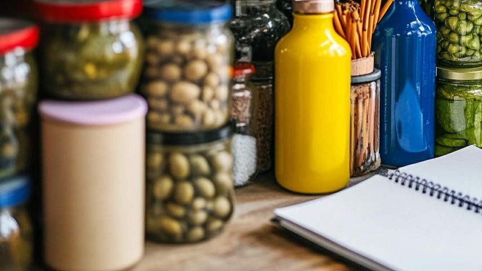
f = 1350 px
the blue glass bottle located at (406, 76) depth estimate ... 1.40 metres
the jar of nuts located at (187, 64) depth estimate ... 1.19 metres
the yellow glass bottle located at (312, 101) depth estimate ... 1.31 metres
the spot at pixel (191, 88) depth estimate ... 1.19 metres
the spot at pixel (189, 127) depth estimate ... 1.20 metres
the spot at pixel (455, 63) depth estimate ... 1.45 metres
